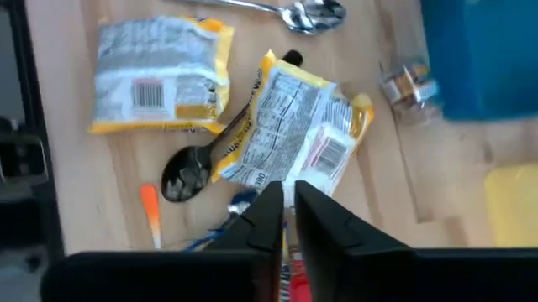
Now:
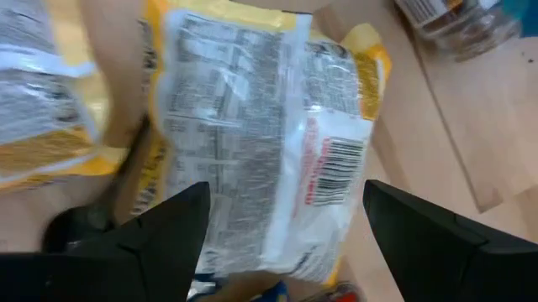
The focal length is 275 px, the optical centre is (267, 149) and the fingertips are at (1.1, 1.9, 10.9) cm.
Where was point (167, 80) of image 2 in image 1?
[263, 95]
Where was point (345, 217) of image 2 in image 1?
[332, 184]
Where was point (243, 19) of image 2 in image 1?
[303, 78]
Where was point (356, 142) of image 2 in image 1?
[343, 145]
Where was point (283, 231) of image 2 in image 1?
[297, 174]
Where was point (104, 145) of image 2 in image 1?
[218, 120]
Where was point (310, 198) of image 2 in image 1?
[313, 164]
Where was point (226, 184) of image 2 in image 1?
[277, 145]
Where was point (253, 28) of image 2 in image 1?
[307, 83]
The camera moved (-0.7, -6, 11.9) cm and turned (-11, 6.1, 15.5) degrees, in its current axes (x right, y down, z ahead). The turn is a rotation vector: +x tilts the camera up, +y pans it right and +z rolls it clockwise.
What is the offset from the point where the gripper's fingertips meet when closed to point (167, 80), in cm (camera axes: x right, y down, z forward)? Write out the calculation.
Match in image 1: (263, 95)
Lens distortion: small
Corrected for the turn = (263, 95) rotated by (11, -6.1, -15.5) degrees = (210, 44)
Disparity in x = 210 − 167 = 43 px
Pixels from centre = 210 − 267 = -57 px
Depth = (focal length × move right − pixels from centre × move ahead) ÷ disparity = (275 × (-0.7) − (-57) × 11.9) ÷ 43 = (-192.5 − (-678.3)) ÷ 43 = 485.8 ÷ 43 = 11.3 cm
Right of the camera = (x − centre x) × depth ÷ focal length = (167 − 267) × 11.3 ÷ 275 = -4.1 cm
Down from the camera = (y − centre y) × depth ÷ focal length = (80 − 149) × 11.3 ÷ 275 = -2.8 cm
Offset = (right, down, depth) − fingertips = (-4.1, -2.8, 11.3) − (1.1, 1.9, 10.9) = (-5.2, -4.7, 0.4) cm
Would closing now pinch that exact spot? no
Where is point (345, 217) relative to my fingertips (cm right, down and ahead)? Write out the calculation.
Match in image 1: (332, 184)
Lens distortion: small
Corrected for the turn = (332, 184) rotated by (11, -6.1, -15.5) degrees = (302, 117)
Disparity in y = 117 − 217 = -100 px
Pixels from centre = 117 − 149 = -32 px
Depth = (focal length × move down − pixels from centre × move ahead) ÷ disparity = (275 × (-6) − (-32) × 11.9) ÷ (-100) = (-1650 − (-380.8)) ÷ (-100) = -1269.2 ÷ (-100) = 12.7 cm
Right of the camera = (x − centre x) × depth ÷ focal length = (345 − 267) × 12.7 ÷ 275 = 3.6 cm
Down from the camera = (y − centre y) × depth ÷ focal length = (217 − 149) × 12.7 ÷ 275 = 3.1 cm
Offset = (right, down, depth) − fingertips = (3.6, 3.1, 12.7) − (1.1, 1.9, 10.9) = (2.5, 1.2, 1.8) cm
Would closing now pinch that exact spot? no
